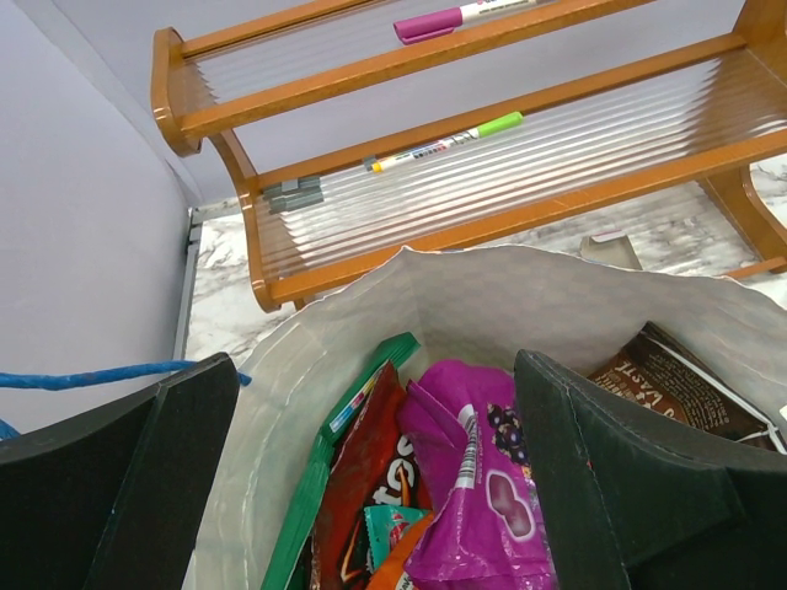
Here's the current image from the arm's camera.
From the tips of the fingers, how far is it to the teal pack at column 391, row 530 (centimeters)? 21.3 cm.
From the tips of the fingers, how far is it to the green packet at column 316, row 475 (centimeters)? 12.2 cm.
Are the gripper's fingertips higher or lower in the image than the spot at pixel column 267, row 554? Higher.
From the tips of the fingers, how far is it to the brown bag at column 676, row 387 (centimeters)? 21.6 cm.
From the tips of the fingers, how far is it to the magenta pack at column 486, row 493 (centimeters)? 15.5 cm.
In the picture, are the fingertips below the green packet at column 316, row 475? No.
